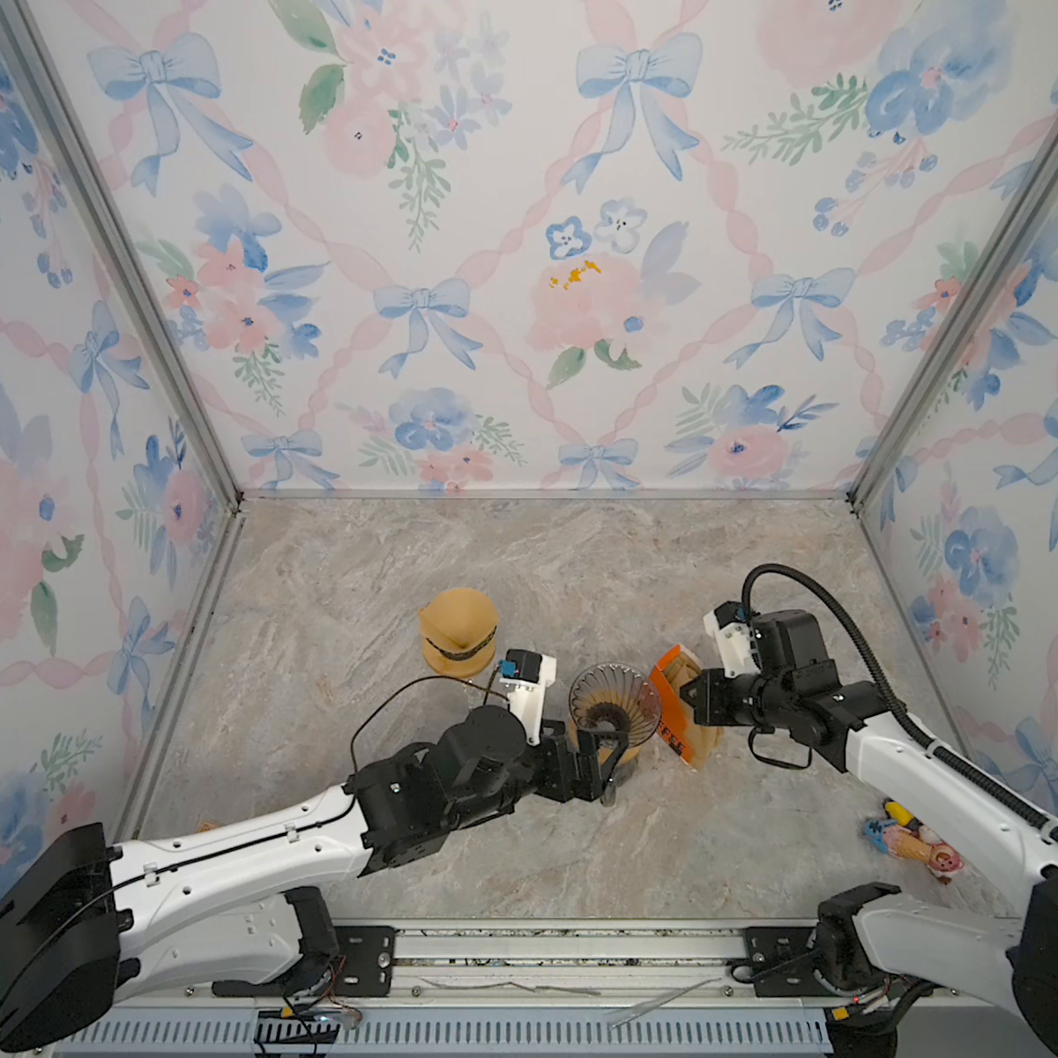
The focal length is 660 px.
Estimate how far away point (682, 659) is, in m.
0.907
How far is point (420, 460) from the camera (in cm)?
122.9
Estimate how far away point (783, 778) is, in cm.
90.3
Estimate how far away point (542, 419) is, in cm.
116.1
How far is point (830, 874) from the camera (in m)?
0.826
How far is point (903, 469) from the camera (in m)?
1.175
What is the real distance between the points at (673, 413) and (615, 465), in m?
0.150
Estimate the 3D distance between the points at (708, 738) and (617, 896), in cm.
23.3
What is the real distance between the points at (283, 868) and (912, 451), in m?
1.175
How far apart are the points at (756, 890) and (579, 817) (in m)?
0.230
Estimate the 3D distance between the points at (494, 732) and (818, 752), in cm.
32.1
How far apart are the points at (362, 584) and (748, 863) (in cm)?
70.8
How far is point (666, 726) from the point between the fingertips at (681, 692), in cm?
7.1
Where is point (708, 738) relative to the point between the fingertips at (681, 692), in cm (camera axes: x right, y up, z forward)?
4.0, -6.5, 1.5
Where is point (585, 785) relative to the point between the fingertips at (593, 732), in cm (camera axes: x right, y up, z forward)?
-2.0, -2.7, -9.5
